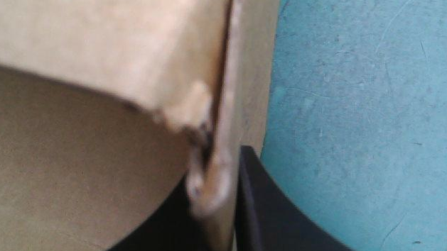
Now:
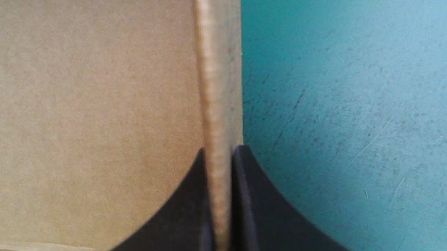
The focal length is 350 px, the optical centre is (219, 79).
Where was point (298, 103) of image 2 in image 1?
out of view
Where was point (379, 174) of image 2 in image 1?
[441, 22]
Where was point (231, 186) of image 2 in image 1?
on the gripper
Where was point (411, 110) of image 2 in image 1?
out of view
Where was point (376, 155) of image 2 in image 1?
[433, 0]
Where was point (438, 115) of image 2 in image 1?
out of view
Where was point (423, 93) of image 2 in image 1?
out of view
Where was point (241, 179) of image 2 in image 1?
on the gripper
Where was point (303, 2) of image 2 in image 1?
out of view
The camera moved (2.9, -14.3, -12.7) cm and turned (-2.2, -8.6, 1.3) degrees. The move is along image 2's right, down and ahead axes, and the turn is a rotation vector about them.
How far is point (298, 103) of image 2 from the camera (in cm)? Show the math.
Match in image 1: out of view, so can't triangulate
Depth by eye ~ 39.3 cm
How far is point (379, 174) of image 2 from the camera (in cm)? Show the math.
Match in image 1: (441, 22)
Lens distortion: small
Without the rotation = (441, 22) rotated by (2.2, 8.6, -1.3) degrees = (524, -6)
Parallax in y = -6 - 174 = -180 px
Pixels from centre = -6 - 79 = -85 px
Depth = (focal length * move down - pixels from centre * move ahead) / parallax = (350 * (-14.3) - (-85) * (-12.7)) / (-180) = (-5005 - 1079.5) / (-180) = -6084.5 / (-180) = 33.8 cm
